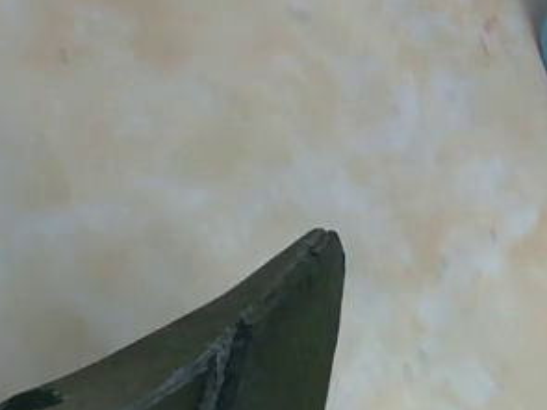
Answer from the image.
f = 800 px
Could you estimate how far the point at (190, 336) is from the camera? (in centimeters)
10.1 centimeters
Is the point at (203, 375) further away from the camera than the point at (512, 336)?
nope
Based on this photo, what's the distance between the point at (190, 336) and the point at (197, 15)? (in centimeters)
14.4 centimeters
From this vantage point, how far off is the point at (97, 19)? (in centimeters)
21.8 centimeters
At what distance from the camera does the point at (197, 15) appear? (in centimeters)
22.8 centimeters
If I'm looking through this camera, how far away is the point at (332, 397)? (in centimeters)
21.9 centimeters
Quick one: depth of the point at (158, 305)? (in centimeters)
20.8 centimeters
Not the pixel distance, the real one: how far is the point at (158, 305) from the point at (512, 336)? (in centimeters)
10.7 centimeters
